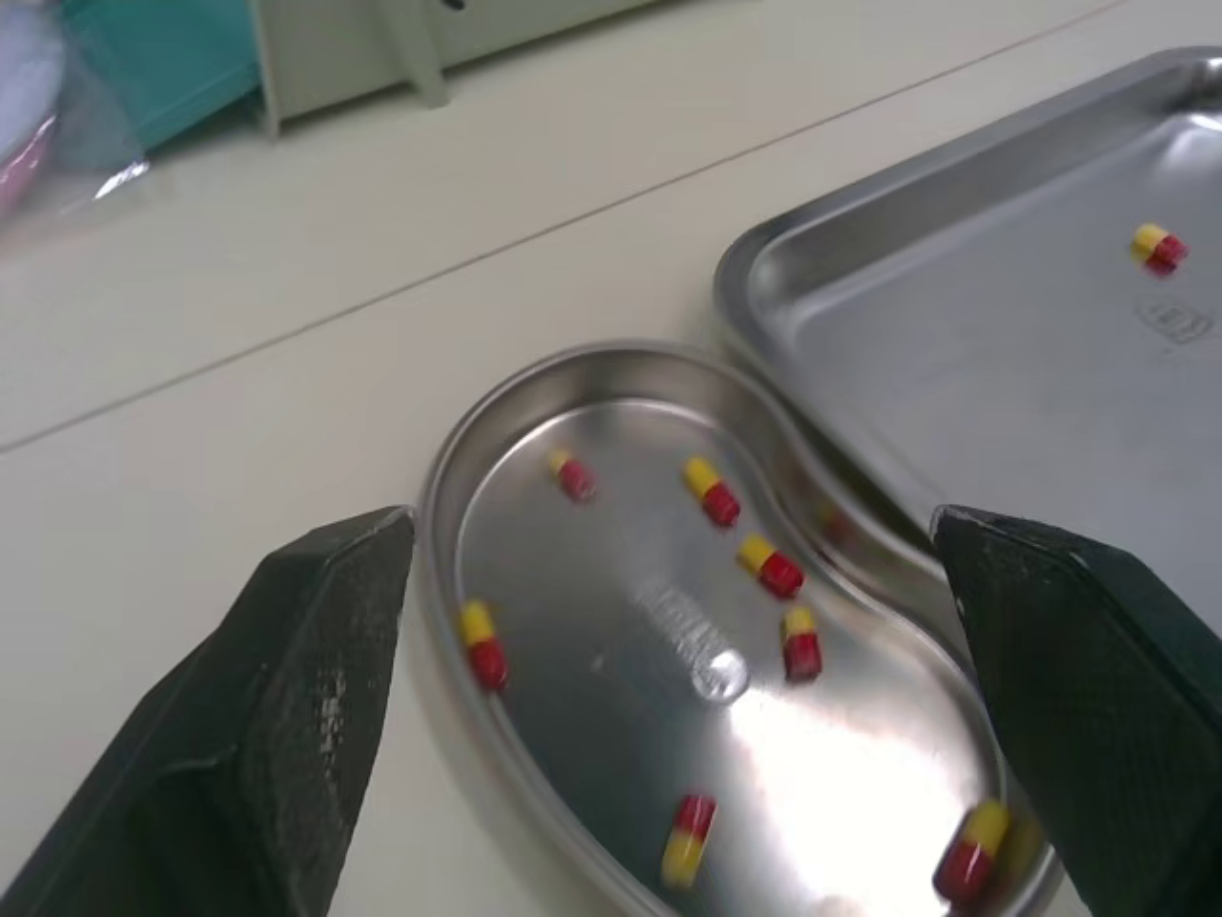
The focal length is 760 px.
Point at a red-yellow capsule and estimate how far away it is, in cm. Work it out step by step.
Position in the image: (485, 654)
Endpoints: (468, 602), (497, 691)
Size in pixels = sqrt((497 - 468)^2 + (691 - 602)^2) = 94 px
Real size ≈ 2.5 cm
Depth = focal length * real size / size in pixels = 760 * 2.5 / 94 = 20.2 cm
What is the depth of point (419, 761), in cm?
18.3
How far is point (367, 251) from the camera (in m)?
0.308
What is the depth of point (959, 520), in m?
0.096
